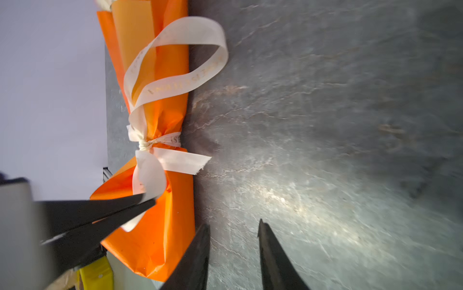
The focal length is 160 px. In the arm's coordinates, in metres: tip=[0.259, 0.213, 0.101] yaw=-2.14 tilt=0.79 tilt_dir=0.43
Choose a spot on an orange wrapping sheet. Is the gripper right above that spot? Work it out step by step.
Orange wrapping sheet: pixel (150, 249)
Going straight down, the gripper lands at: (289, 187)
Gap right in the image ≈ -0.167 m
Gap up in the image ≈ -0.100 m
Image right, in the arm's axes = (cos(yaw), sin(yaw)) = (cos(-2.14), sin(-2.14)) = (-0.539, -0.842)
Image up, in the arm's axes = (-sin(yaw), cos(yaw)) = (0.842, -0.539)
Move = gap right × image right + gap up × image up = -0.167 × (-0.539, -0.842) + (-0.100) × (0.842, -0.539) = (0.006, 0.195) m
Goal = tip + move = (0.259, 0.213) + (0.006, 0.195) = (0.265, 0.408) m
Distance to move = √(0.006² + 0.195²) = 0.195 m
Lined up (within 0.02 m)? 0.195 ≥ 0.02, so no
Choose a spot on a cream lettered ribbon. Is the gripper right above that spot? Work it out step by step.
Cream lettered ribbon: pixel (190, 30)
Going straight down, the gripper lands at: (289, 187)
Gap right in the image ≈ -0.106 m
Gap up in the image ≈ 0.161 m
Image right, in the arm's axes = (cos(yaw), sin(yaw)) = (cos(-2.14), sin(-2.14)) = (-0.539, -0.842)
Image up, in the arm's axes = (-sin(yaw), cos(yaw)) = (0.842, -0.539)
Move = gap right × image right + gap up × image up = -0.106 × (-0.539, -0.842) + 0.161 × (0.842, -0.539) = (0.193, 0.002) m
Goal = tip + move = (0.259, 0.213) + (0.193, 0.002) = (0.452, 0.215) m
Distance to move = √(0.193² + 0.002²) = 0.193 m
Lined up (within 0.02 m)? 0.193 ≥ 0.02, so no
